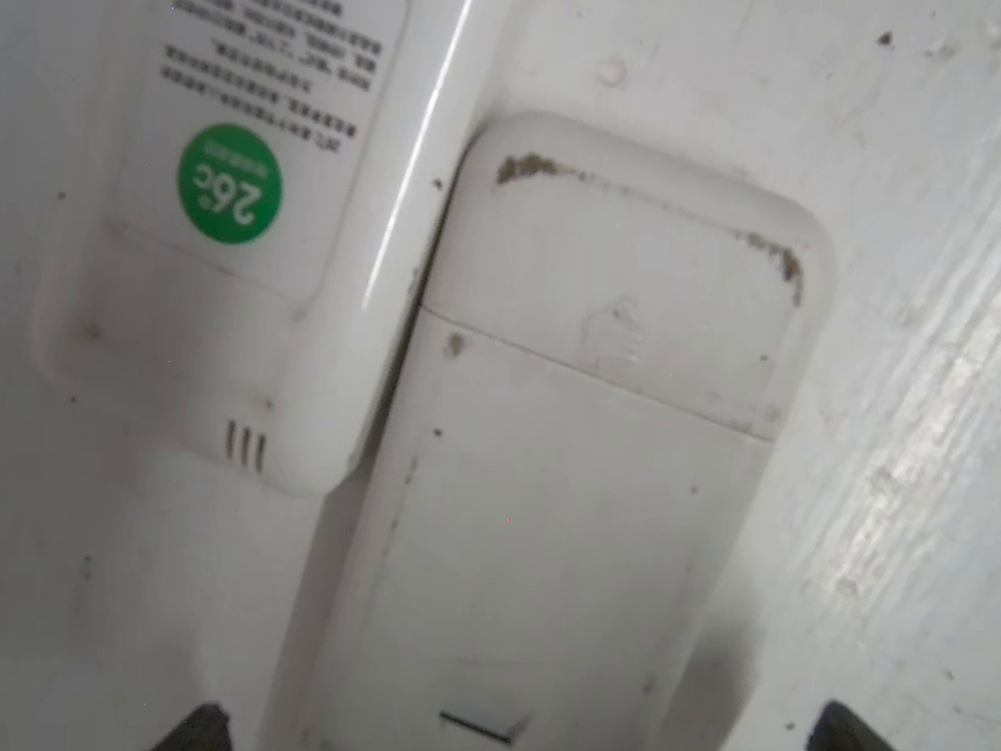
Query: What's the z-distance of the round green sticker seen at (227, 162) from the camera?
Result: About 8.7 cm from the camera.
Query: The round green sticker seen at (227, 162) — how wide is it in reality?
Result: Maybe 1.5 cm.
